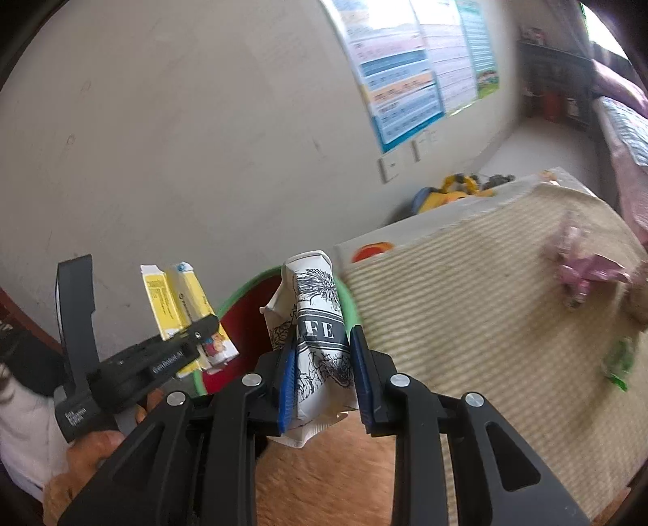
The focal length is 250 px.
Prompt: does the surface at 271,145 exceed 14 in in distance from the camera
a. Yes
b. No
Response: a

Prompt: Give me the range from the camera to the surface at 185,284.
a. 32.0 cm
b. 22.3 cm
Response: b

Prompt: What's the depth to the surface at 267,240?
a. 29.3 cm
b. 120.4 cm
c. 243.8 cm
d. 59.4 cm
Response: d

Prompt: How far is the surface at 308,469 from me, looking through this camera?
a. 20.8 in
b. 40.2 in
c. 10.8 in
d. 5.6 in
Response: d

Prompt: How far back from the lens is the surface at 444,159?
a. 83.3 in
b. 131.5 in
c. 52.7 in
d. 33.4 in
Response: d

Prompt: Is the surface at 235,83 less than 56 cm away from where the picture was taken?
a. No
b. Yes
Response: b

